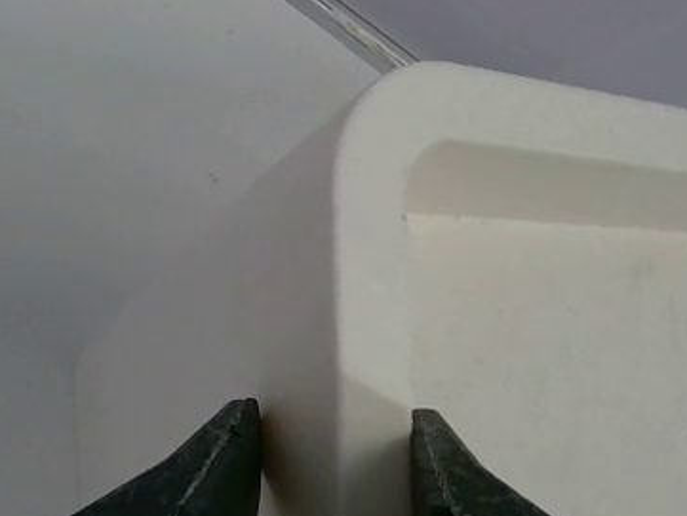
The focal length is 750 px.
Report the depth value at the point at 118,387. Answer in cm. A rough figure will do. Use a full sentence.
The point at 118,387 appears at a camera distance of 26 cm.
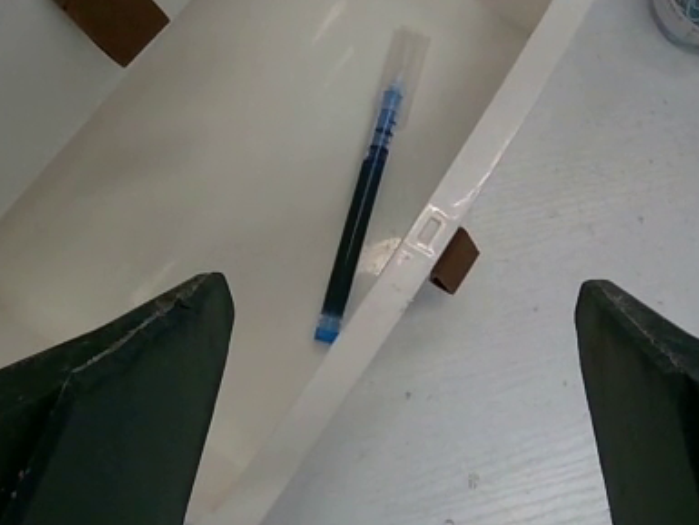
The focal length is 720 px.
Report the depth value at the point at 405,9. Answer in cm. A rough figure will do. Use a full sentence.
The point at 405,9 appears at a camera distance of 33 cm.
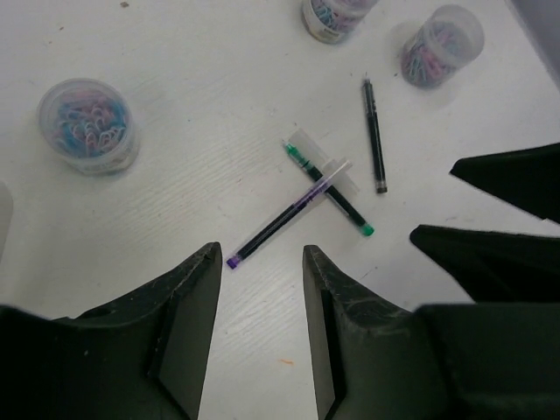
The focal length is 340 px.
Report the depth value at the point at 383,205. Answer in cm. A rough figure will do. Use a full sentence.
The point at 383,205 appears at a camera distance of 34 cm.
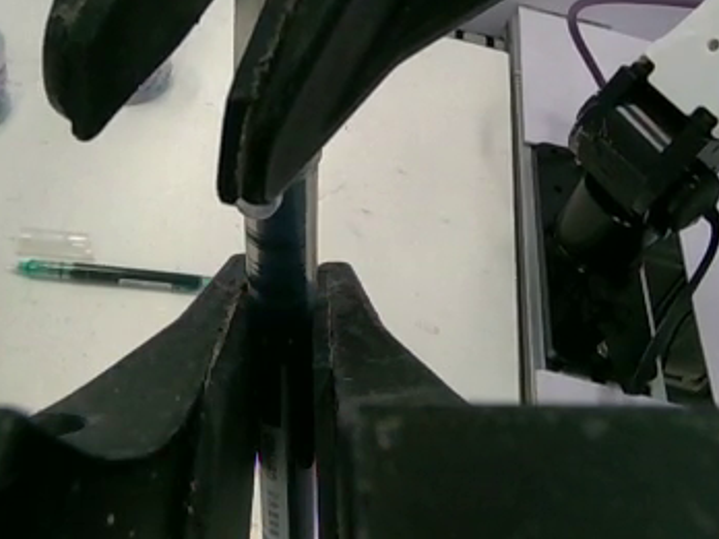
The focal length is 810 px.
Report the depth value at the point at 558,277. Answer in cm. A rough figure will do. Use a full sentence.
The point at 558,277 appears at a camera distance of 54 cm.
